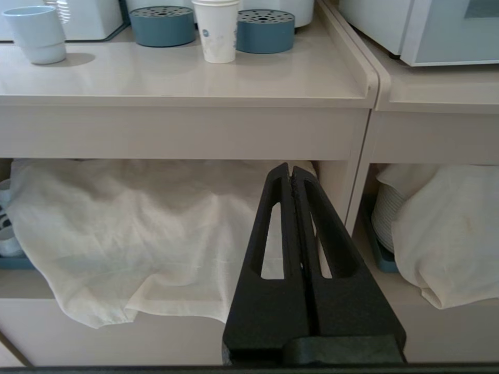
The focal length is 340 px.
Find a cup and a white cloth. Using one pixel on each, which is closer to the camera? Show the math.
Cup: at (38, 32), depth ≈ 51.9 cm
White cloth: at (132, 226), depth ≈ 74.7 cm
Depths: 51.9 < 74.7
Closer: cup
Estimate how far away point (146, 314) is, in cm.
79.8
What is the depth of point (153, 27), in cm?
61.1
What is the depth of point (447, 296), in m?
0.758
